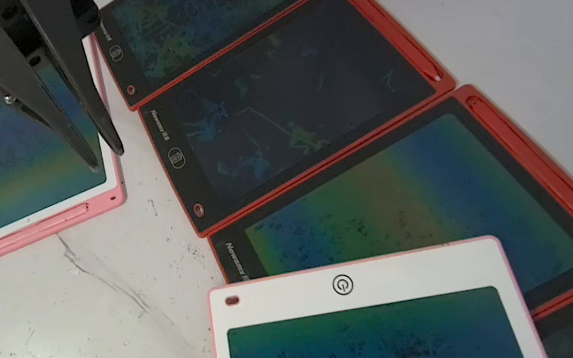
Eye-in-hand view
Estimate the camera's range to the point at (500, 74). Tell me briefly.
Relative to the camera, the point at (500, 74) sits at a depth of 0.40m.
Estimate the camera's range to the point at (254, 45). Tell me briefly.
Relative to the camera, the point at (254, 45) sits at a depth of 0.43m.
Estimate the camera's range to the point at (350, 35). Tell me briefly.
Relative to the camera, the point at (350, 35) sits at a depth of 0.42m.
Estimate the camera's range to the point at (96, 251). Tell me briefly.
Relative to the camera, the point at (96, 251) sits at a depth of 0.36m.
